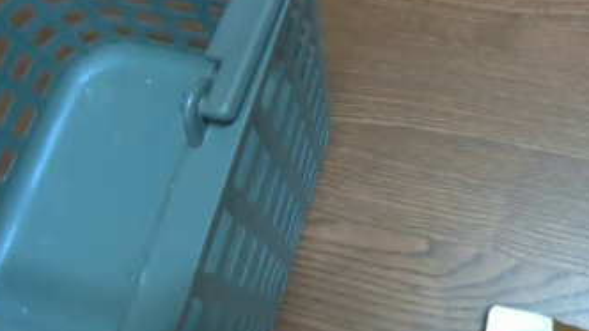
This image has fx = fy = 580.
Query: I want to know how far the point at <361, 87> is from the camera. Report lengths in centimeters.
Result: About 47.8 cm.
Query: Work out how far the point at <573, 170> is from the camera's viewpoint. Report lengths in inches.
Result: About 16.3 in.
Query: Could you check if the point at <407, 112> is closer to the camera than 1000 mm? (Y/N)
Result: Y.
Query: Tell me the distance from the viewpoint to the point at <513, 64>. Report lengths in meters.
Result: About 0.455 m.
